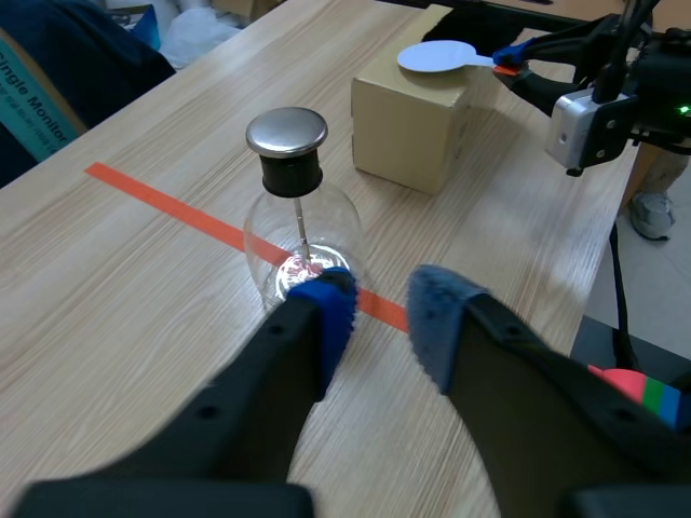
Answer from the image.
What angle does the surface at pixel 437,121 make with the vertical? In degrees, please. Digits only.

0

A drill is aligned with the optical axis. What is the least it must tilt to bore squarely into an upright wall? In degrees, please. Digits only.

52

